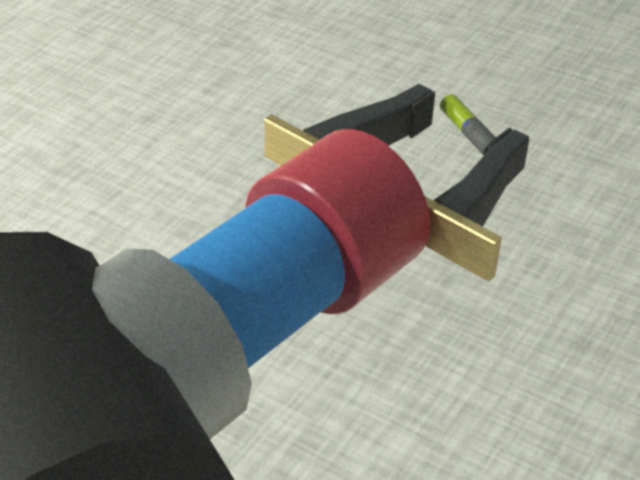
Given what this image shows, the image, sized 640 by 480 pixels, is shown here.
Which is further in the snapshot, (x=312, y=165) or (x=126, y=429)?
(x=312, y=165)

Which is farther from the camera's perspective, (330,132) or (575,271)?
(575,271)

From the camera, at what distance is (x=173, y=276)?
44.0cm

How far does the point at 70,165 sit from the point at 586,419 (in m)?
0.51

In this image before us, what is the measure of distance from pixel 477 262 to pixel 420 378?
0.36m

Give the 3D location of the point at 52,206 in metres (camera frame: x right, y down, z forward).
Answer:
(-0.232, -0.029, 1.027)

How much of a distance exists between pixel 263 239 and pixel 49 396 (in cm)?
12.8

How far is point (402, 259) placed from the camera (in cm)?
51.9

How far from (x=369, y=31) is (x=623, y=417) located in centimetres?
53.1

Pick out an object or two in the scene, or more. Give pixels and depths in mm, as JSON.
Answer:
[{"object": "battery", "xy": [466, 122], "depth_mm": 585}]

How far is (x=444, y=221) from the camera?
51.8cm

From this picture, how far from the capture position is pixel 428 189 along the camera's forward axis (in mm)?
1023

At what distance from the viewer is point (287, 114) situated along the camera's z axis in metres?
1.11

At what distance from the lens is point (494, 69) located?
3.776ft

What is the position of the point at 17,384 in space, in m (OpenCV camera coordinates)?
(-0.098, 0.047, 0.382)

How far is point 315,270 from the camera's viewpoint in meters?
0.48

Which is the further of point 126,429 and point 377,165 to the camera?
point 377,165

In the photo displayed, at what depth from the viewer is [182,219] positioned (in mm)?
1007
